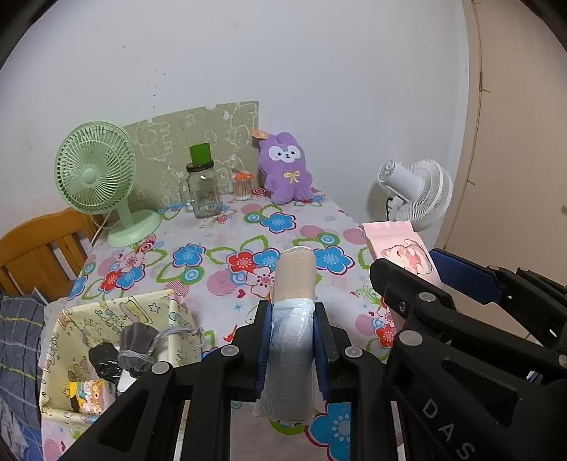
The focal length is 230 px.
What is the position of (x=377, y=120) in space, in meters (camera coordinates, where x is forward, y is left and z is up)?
(0.738, -0.347, 0.420)

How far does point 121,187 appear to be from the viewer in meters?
0.403

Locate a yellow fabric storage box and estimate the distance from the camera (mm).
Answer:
(152, 308), 228 mm

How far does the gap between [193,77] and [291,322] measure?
0.669 metres

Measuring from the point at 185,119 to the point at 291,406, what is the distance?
68.3 cm

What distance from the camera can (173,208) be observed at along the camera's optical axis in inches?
25.34

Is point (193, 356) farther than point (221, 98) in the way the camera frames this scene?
No

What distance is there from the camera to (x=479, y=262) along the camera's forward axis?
0.877 metres

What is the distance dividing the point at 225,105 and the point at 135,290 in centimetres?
53.1

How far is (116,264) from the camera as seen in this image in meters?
0.423

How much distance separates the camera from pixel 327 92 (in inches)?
25.13

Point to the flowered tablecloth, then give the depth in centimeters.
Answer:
(211, 257), 43.7 centimeters

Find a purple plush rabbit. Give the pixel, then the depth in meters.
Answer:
(286, 167), 0.604 meters

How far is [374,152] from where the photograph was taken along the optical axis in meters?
0.807

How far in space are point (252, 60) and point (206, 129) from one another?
0.250m

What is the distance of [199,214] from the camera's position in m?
0.563

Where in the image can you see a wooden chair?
(38,249)

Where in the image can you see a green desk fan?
[97,174]

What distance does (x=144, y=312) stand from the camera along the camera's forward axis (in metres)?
0.226

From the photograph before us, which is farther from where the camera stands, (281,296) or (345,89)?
(345,89)

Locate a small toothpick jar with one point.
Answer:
[241,185]

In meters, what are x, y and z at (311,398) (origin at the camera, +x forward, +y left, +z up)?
(0.081, -0.012, -0.074)

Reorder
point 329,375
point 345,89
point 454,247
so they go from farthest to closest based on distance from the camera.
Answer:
1. point 454,247
2. point 345,89
3. point 329,375
